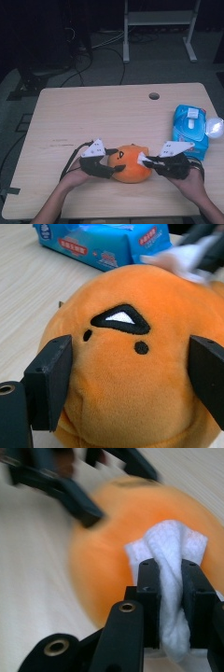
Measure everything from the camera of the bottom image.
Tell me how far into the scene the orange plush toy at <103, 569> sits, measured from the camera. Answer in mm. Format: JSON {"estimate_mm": 106}
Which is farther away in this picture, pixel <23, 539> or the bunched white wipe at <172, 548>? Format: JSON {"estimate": "pixel <23, 539>"}
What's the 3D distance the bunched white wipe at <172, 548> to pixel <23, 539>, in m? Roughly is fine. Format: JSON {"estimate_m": 0.21}
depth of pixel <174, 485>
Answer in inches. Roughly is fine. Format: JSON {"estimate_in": 12}
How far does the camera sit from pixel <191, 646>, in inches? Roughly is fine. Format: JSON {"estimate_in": 3}
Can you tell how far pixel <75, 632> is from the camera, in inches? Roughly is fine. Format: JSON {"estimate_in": 7}
